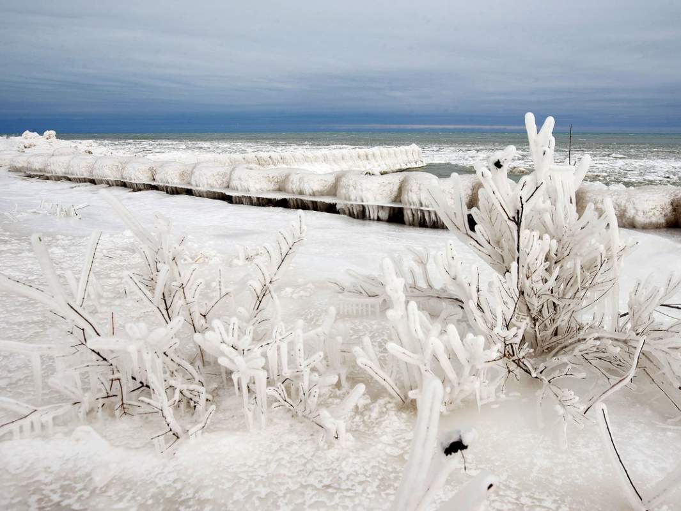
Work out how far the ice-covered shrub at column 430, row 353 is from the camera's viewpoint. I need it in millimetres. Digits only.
1755

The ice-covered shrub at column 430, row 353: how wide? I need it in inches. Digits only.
17.7

